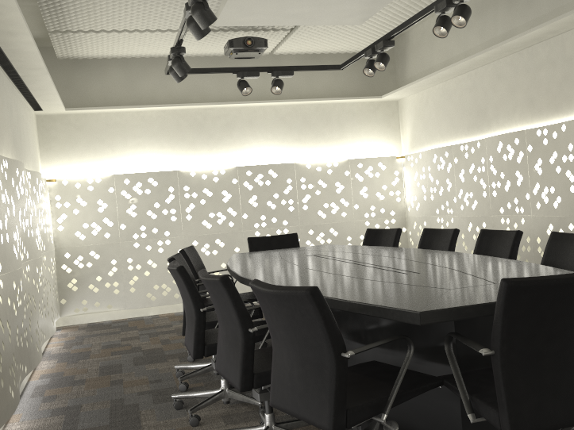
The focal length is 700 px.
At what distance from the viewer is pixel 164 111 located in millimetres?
7086

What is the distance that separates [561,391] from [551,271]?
2.73 ft

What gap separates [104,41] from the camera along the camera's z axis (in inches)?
238

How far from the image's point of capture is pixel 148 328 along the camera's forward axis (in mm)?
6290

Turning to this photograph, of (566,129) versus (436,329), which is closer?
(436,329)

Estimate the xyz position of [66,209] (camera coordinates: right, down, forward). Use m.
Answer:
(-2.07, -0.05, 6.73)

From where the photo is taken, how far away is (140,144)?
277 inches

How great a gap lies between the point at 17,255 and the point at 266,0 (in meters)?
2.03

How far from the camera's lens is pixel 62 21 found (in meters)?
5.36

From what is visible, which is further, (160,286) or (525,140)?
(160,286)

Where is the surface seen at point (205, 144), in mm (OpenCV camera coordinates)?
(-823, -710, 7180)

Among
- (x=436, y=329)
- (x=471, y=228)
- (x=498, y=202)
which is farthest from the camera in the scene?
(x=471, y=228)

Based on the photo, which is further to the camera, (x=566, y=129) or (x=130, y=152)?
(x=130, y=152)

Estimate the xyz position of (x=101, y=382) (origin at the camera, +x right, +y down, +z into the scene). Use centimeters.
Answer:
(-113, 103, 436)

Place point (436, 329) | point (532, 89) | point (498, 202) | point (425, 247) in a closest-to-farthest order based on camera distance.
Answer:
point (436, 329)
point (425, 247)
point (532, 89)
point (498, 202)

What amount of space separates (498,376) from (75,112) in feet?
18.6

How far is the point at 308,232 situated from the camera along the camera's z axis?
23.9 feet

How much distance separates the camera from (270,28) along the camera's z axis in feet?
20.0

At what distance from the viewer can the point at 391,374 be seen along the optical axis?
2.39m

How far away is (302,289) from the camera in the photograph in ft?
6.86

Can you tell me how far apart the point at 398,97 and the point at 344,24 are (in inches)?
115

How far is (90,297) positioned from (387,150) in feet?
11.2

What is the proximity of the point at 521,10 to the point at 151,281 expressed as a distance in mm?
4135
